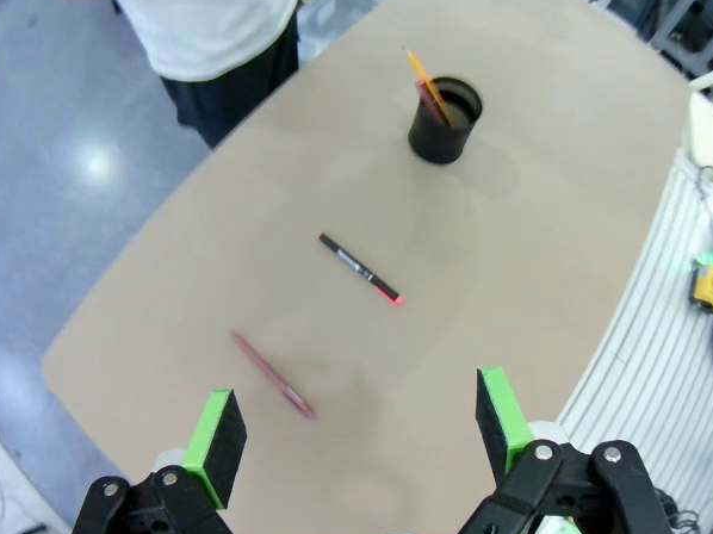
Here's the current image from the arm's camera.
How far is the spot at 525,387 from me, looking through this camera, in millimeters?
519 mm
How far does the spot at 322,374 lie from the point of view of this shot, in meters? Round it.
0.52 m
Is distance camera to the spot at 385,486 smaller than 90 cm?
yes
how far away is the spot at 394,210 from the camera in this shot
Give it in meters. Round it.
0.57 m
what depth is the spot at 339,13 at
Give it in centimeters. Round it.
179 cm
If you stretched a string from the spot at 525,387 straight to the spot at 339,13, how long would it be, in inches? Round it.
74 in
